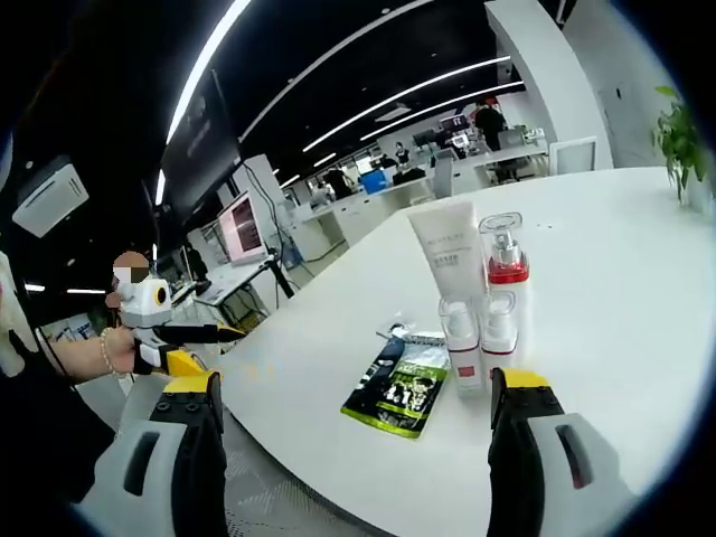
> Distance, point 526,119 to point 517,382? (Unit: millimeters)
about 7024 mm
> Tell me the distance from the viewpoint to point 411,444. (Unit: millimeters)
about 186 mm
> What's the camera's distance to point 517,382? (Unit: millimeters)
about 73 mm
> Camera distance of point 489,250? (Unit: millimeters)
about 177 mm
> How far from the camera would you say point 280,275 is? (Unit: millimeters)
about 949 mm
